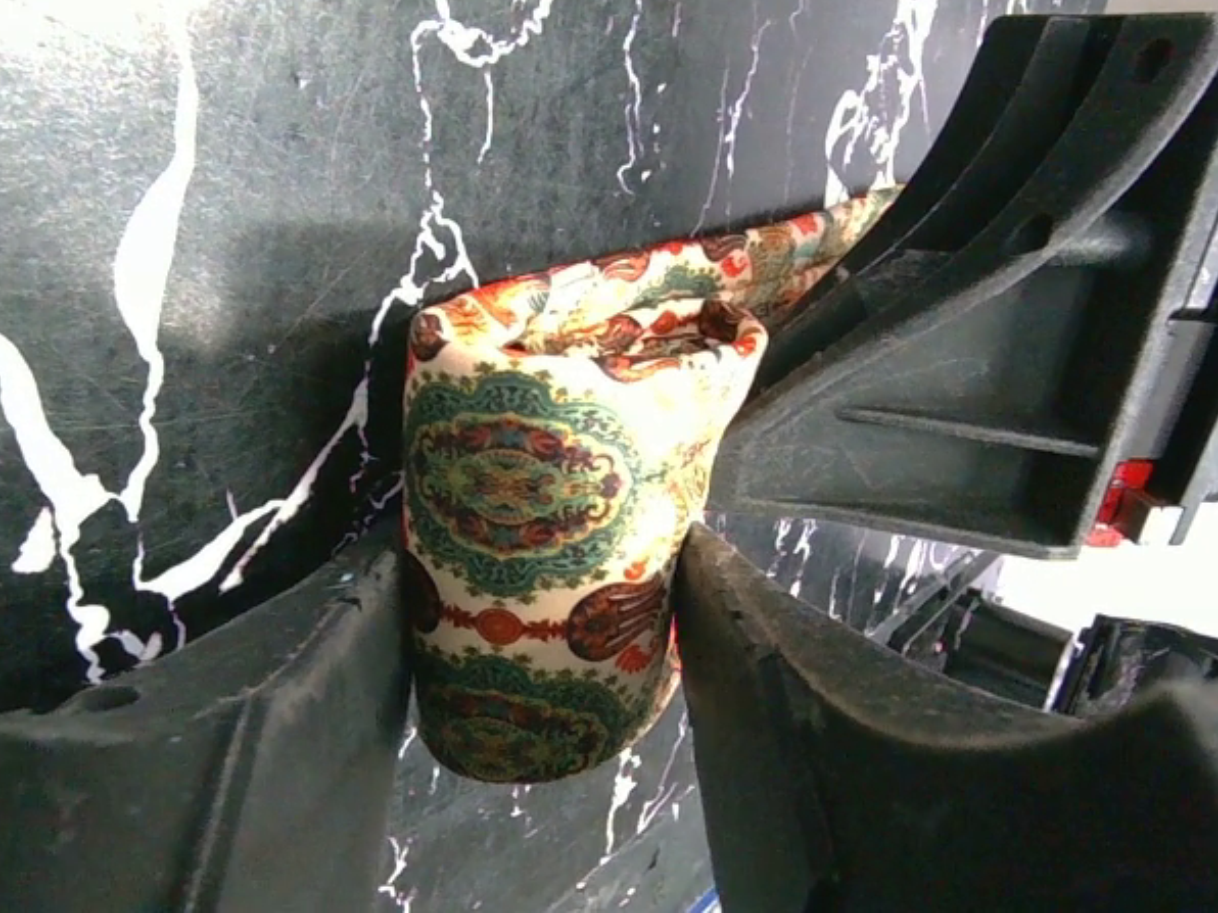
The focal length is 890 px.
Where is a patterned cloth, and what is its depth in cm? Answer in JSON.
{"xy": [587, 362], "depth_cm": 11.1}
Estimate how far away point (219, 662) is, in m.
0.09
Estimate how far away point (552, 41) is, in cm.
14.6
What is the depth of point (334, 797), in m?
0.09
